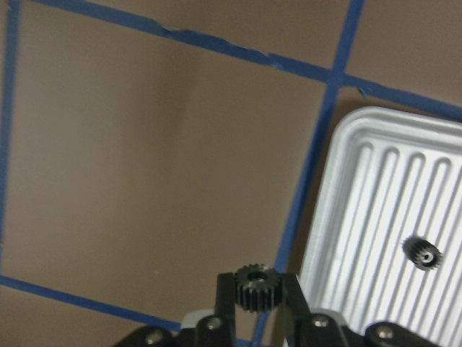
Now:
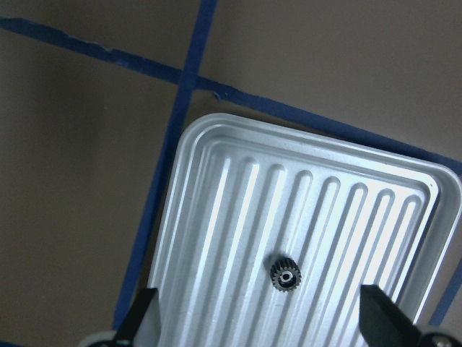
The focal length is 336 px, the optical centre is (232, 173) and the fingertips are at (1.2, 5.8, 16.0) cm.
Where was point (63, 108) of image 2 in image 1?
[224, 109]
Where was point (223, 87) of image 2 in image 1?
[367, 83]
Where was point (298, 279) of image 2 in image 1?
[438, 260]
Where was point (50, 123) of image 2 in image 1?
[213, 124]
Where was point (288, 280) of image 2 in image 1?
[429, 260]
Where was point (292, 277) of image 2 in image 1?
[433, 258]
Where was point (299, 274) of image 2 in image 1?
[439, 255]
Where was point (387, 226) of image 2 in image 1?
out of view
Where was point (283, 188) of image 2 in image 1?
[422, 175]
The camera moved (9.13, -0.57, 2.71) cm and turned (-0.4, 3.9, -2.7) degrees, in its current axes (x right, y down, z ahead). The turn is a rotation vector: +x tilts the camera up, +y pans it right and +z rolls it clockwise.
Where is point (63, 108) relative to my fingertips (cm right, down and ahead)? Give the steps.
In image 1: (224, 109)
Lens distortion: small
Without the rotation = (224, 109) rotated by (0.4, -3.9, 2.7) degrees = (204, 105)
Shift in x = 204 − 63 = 141 px
Pixels from centre = 204 − 232 = -28 px
Depth = (focal length × move right − pixels from centre × move ahead) ÷ shift = (336 × 9.13 − (-28) × 2.71) ÷ 141 = (3067.68 − (-75.88)) ÷ 141 = 3143.56 ÷ 141 = 22.3 cm
Right of the camera = (x − centre x) × depth ÷ focal length = (63 − 232) × 22.3 ÷ 336 = -11.2 cm
Down from the camera = (y − centre y) × depth ÷ focal length = (108 − 173) × 22.3 ÷ 336 = -4.3 cm
From the fingertips = (right, down, depth) − fingertips = (-11.2, -4.3, 22.3) − (1.2, 5.8, 16.0) = (-12.4, -10.1, 6.3) cm
Between the fingers? no
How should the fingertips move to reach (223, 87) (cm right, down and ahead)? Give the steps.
In image 1: (367, 83)
Lens distortion: small
Without the rotation = (367, 83) rotated by (0.4, -3.9, 2.7) degrees = (345, 89)
Shift in x = 345 − 223 = 122 px
Pixels from centre = 345 − 232 = 113 px
Depth = (focal length × move right − pixels from centre × move ahead) ÷ shift = (336 × 9.13 − 113 × 2.71) ÷ 122 = (3067.68 − 306.23) ÷ 122 = 2761.45 ÷ 122 = 22.6 cm
Right of the camera = (x − centre x) × depth ÷ focal length = (223 − 232) × 22.6 ÷ 336 = -0.6 cm
Down from the camera = (y − centre y) × depth ÷ focal length = (87 − 173) × 22.6 ÷ 336 = -5.8 cm
From the fingertips = (right, down, depth) − fingertips = (-0.6, -5.8, 22.6) − (1.2, 5.8, 16.0) = (-1.8, -11.6, 6.6) cm
Between the fingers? no
